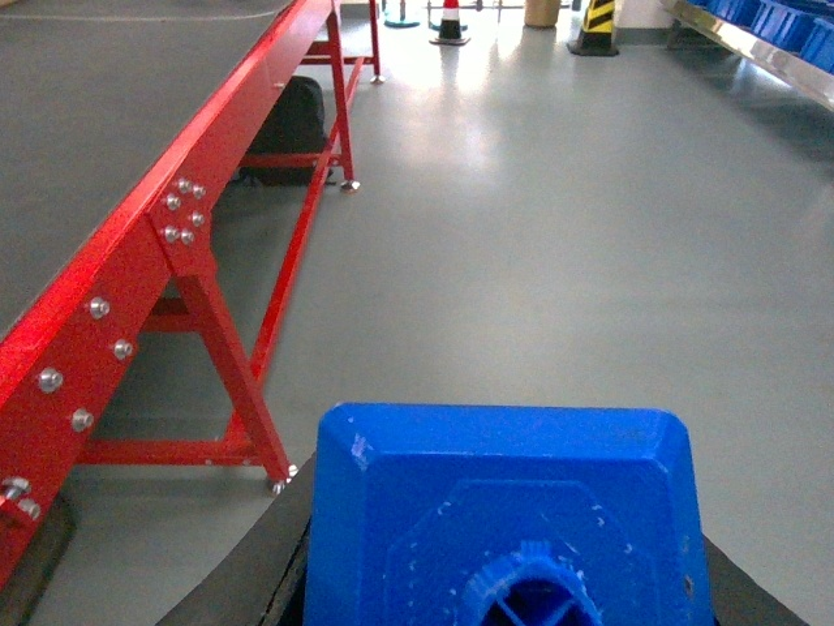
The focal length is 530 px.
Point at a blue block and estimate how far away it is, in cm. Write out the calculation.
Position in the image: (461, 515)
Edges: (313, 515), (697, 515)
Size in the image = 697 − 313 = 384 px
True size ≈ 4.8 cm
Depth = focal length × true size / size in the image = 530 × 4.8 / 384 = 6.6 cm
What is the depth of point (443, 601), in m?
0.061
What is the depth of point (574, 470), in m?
0.061
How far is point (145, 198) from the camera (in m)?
0.605
